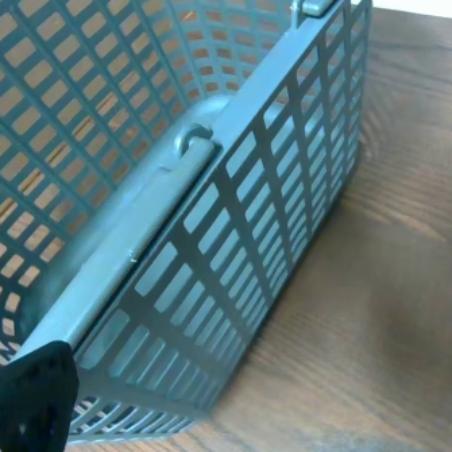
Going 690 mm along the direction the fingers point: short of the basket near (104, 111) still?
No

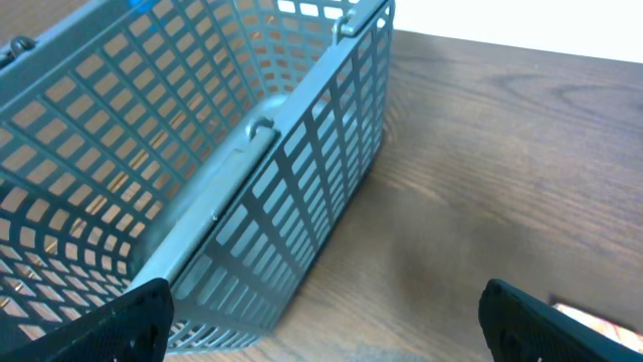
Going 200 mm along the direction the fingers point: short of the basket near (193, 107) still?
Yes

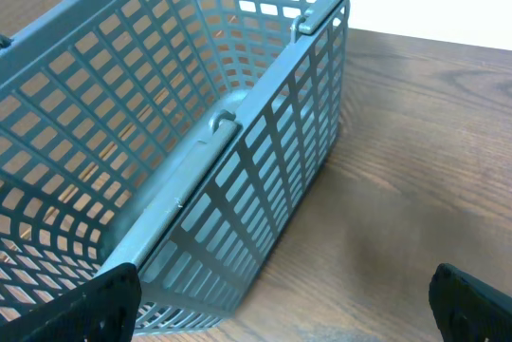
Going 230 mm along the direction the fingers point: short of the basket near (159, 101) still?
Yes

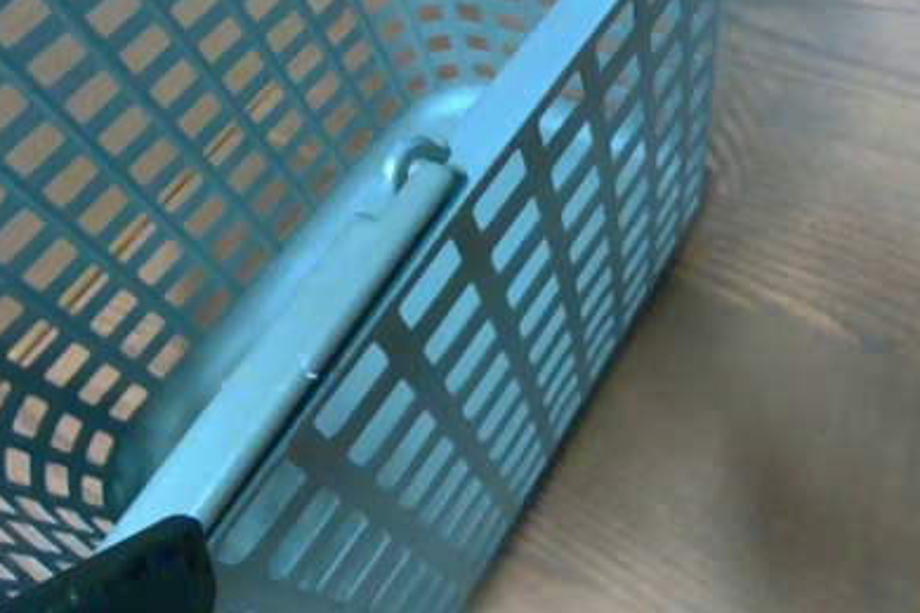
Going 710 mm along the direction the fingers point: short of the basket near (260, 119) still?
No

